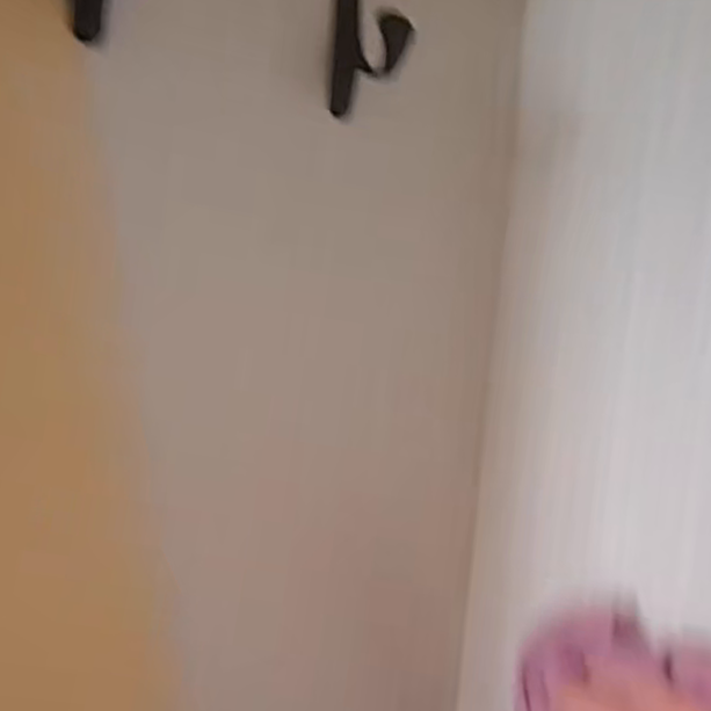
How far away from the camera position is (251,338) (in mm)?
541

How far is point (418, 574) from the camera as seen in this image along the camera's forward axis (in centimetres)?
53.8

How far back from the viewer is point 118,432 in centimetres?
50.4

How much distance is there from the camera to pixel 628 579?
0.444 metres

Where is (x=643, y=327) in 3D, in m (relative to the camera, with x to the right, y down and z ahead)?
(0.158, -0.014, 0.450)

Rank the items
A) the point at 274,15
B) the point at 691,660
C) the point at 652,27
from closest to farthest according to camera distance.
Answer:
the point at 691,660
the point at 652,27
the point at 274,15

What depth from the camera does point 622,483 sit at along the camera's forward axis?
45.4 centimetres

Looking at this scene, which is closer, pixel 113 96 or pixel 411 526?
pixel 113 96

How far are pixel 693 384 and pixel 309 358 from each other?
9.71 inches

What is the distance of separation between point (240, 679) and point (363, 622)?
0.091m

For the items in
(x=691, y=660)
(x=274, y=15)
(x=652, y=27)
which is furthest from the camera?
(x=274, y=15)

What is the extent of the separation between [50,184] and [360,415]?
0.800 feet

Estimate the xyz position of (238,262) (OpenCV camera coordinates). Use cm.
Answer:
(-7.9, -6.0, 54.0)

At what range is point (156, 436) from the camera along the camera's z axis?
1.681 ft

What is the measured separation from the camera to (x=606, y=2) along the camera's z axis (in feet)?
1.580

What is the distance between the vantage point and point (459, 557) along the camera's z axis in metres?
0.539

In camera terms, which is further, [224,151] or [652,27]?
[224,151]

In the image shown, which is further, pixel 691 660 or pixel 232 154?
pixel 232 154

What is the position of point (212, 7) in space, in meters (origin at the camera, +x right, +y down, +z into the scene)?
(-0.088, -0.209, 0.513)

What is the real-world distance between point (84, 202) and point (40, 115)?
0.169 ft

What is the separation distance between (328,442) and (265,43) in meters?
0.260

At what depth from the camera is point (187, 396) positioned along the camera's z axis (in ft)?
1.714

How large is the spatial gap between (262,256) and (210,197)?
0.051 metres
